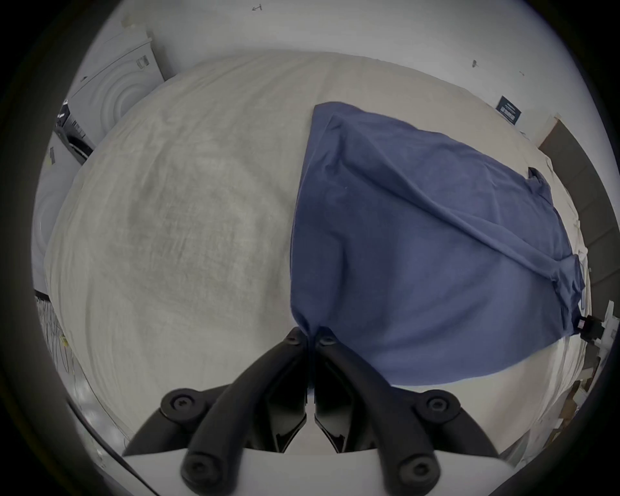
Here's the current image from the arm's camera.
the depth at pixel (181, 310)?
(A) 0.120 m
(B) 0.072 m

A

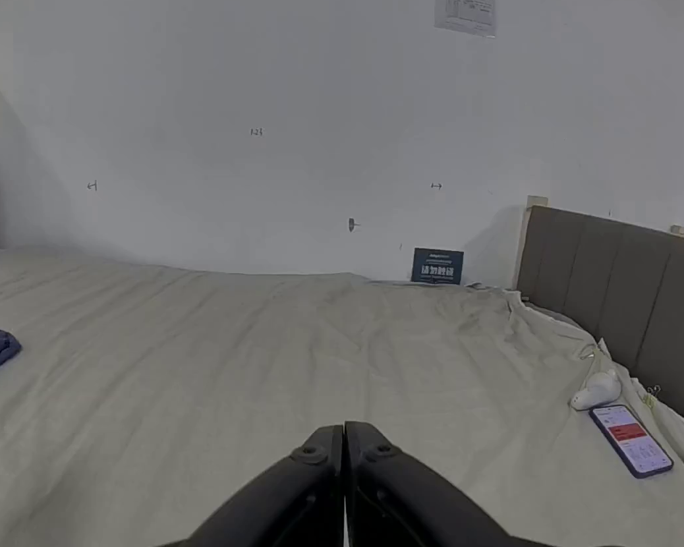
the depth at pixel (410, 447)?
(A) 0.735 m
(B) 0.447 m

B

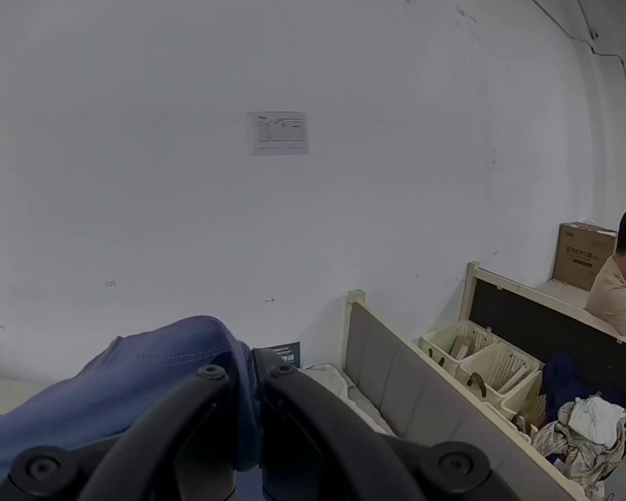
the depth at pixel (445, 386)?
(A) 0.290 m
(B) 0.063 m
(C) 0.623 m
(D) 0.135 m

C

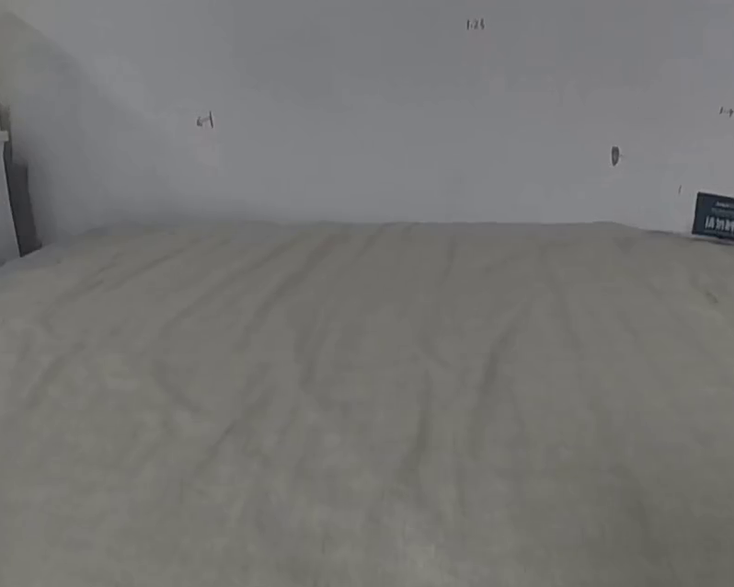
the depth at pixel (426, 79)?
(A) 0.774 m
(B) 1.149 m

B

